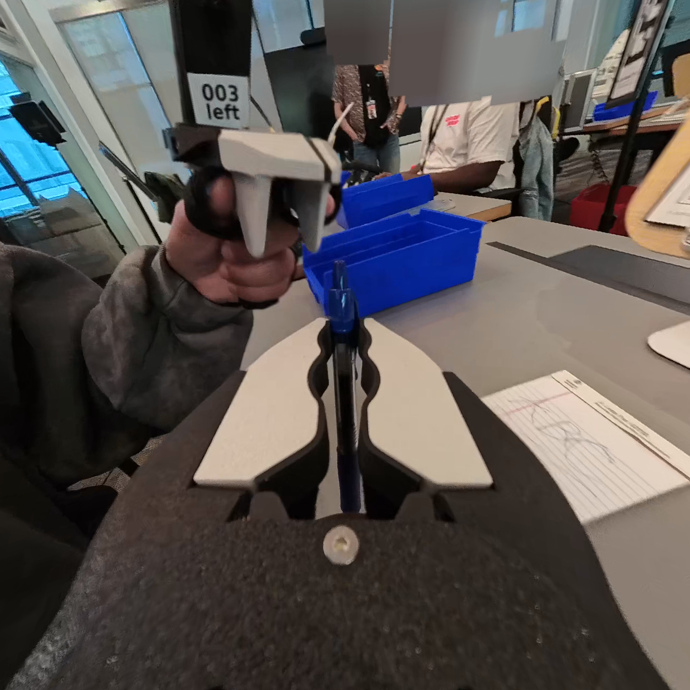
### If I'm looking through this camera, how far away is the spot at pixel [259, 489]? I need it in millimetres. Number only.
62

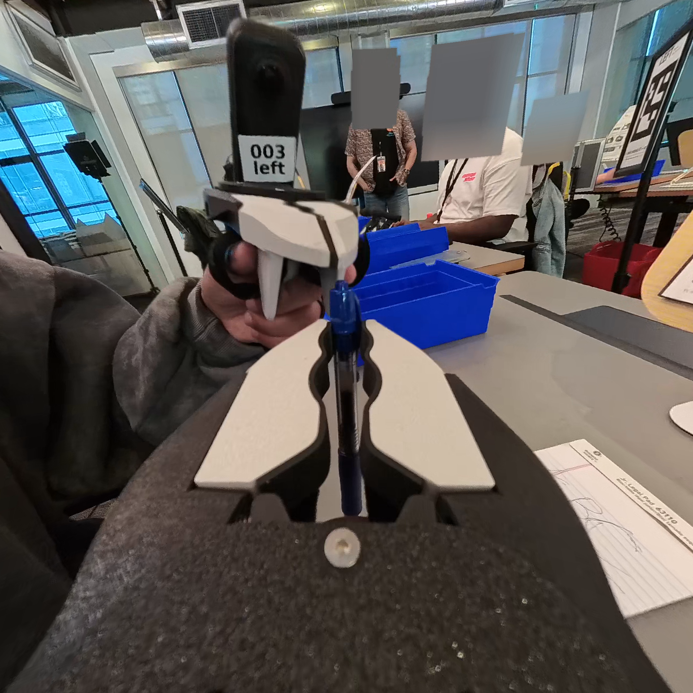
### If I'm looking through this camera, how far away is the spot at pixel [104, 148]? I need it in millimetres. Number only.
3713

